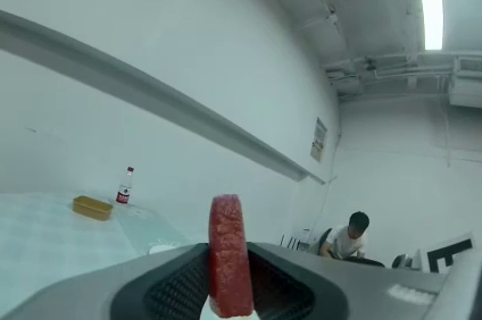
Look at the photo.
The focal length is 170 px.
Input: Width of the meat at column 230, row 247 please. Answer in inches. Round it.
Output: 1 in
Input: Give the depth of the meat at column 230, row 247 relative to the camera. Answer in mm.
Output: 95 mm
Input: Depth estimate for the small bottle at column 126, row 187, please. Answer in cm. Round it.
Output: 84 cm
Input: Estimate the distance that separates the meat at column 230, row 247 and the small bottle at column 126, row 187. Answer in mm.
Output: 889 mm
